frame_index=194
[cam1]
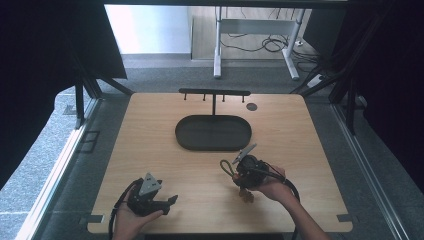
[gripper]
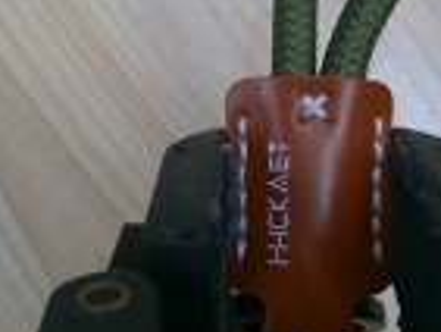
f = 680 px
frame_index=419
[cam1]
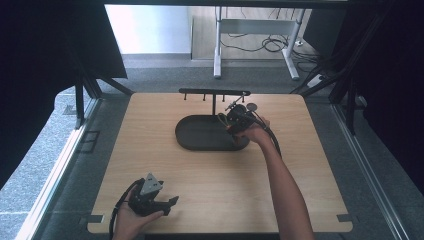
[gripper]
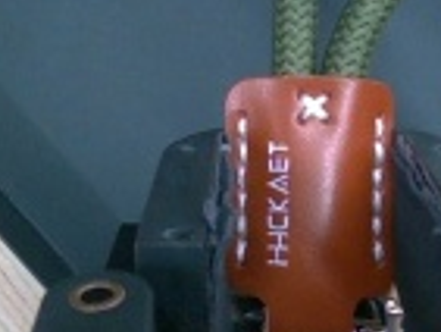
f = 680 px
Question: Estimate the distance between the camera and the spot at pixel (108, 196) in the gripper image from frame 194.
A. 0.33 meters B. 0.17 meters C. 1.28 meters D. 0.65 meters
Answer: B

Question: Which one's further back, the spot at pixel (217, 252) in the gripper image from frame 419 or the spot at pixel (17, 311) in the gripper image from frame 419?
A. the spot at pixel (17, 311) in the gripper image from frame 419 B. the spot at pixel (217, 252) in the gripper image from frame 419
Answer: A

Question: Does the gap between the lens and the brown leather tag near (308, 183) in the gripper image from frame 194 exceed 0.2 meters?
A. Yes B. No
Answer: B

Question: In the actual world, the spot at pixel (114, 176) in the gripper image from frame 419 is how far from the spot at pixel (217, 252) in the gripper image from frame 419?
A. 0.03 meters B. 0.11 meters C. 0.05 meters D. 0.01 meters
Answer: B

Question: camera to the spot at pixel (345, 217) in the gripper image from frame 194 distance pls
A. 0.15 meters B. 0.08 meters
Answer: B

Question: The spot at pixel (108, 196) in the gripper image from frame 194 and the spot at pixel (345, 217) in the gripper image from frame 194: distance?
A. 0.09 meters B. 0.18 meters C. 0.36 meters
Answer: A

